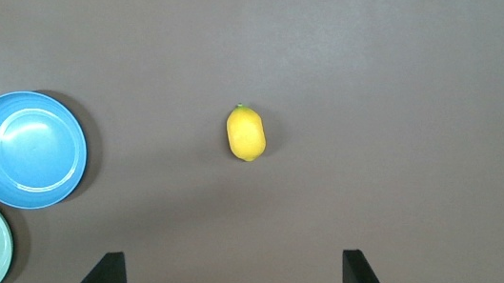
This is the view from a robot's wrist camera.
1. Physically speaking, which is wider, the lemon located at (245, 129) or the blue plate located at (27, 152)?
blue plate
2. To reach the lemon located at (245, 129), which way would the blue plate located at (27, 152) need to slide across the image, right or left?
right
